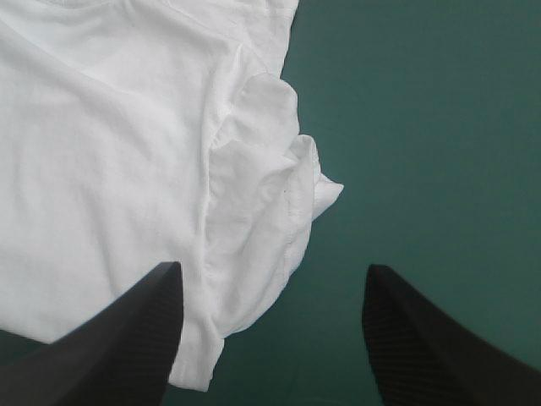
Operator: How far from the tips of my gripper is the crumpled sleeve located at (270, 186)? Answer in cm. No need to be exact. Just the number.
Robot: 20
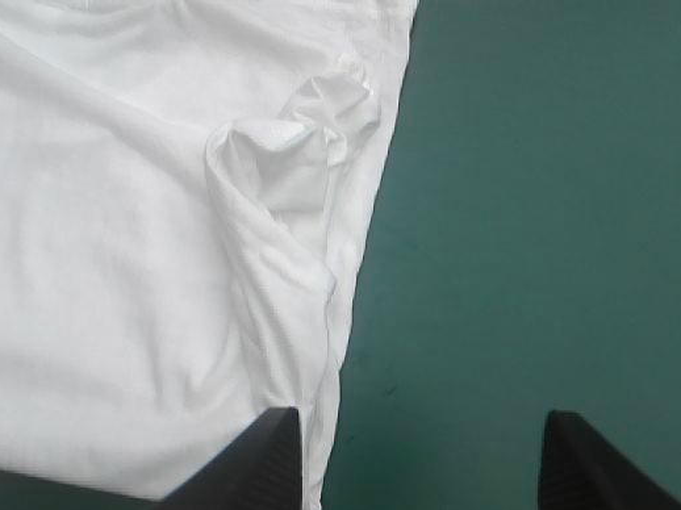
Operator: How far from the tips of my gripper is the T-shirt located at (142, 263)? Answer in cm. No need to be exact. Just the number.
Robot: 26
